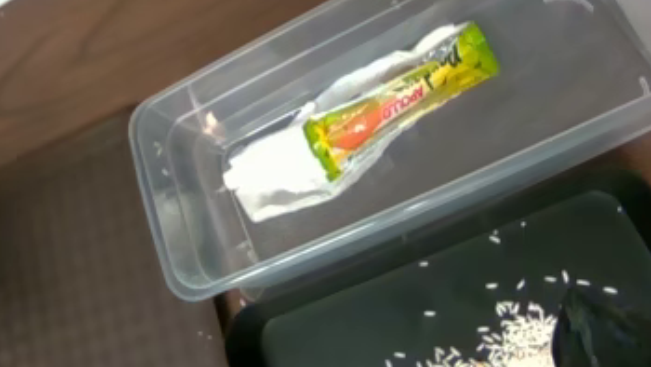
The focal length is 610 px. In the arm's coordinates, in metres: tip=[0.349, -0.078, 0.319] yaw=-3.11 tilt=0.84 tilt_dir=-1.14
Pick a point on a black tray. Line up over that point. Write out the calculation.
Black tray: pixel (586, 228)
Where the gripper would land: (456, 323)
Error right in the image: about 0.081 m
Error up in the image: about 0.054 m
Image right, in the arm's axes = (cos(yaw), sin(yaw)) = (cos(-3.11), sin(-3.11)) = (-1.000, -0.032)
Image up, in the arm's axes = (-sin(yaw), cos(yaw)) = (0.032, -1.000)
Move = error right * image right + error up * image up = 0.081 * (-1.000, -0.032) + 0.054 * (0.032, -1.000) = (-0.079, -0.057) m
Target = tip + move = (0.349, -0.078) + (-0.079, -0.057) = (0.270, -0.135) m
Distance to move = sqrt((-0.079)^2 + (-0.057)^2) = 0.097 m
Lined up already (within 0.02 m)? 0.097 >= 0.02, so no
